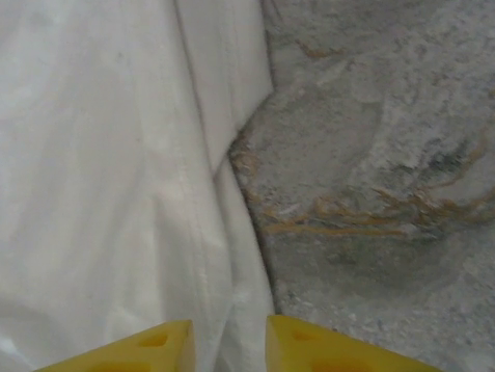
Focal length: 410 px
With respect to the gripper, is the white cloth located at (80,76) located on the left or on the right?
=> That's left.
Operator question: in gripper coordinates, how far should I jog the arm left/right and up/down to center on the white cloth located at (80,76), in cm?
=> You'd move 7.8 centimetres to the left and 3.2 centimetres up.
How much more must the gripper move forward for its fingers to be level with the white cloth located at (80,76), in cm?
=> That'd be 15.0 centimetres.
